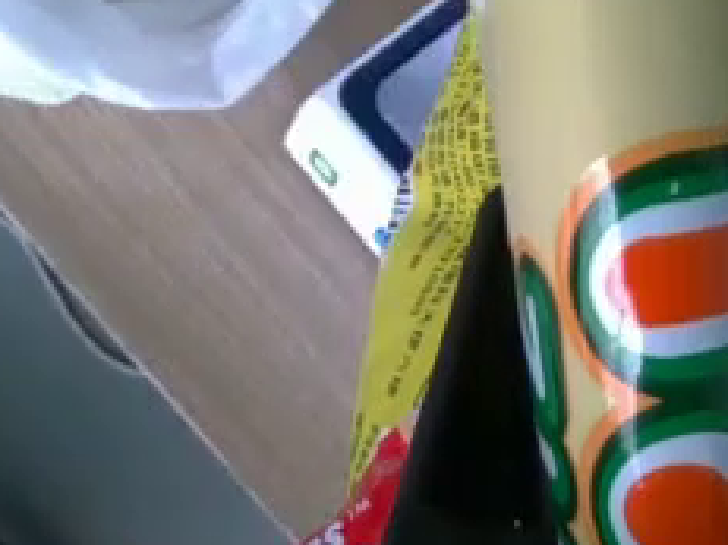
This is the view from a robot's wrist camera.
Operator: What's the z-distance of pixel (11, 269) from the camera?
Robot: It's 41.2 inches away.
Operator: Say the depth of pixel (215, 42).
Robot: It's about 16.8 inches away.
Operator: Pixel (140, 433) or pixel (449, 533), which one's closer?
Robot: Pixel (449, 533) is nearer.
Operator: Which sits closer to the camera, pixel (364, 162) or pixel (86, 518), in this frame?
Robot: Pixel (364, 162) is closest.
